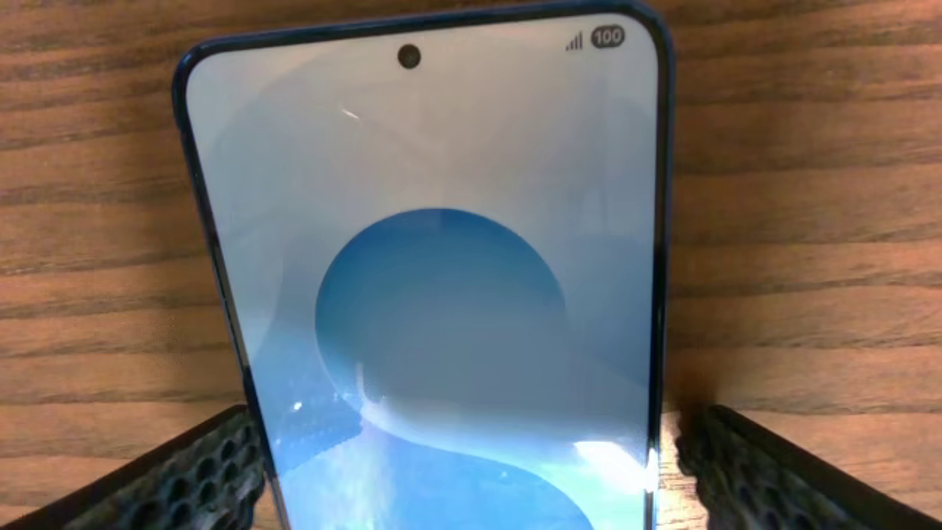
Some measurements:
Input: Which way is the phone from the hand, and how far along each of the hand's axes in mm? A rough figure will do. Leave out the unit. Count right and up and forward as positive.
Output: [-6, +55, +3]
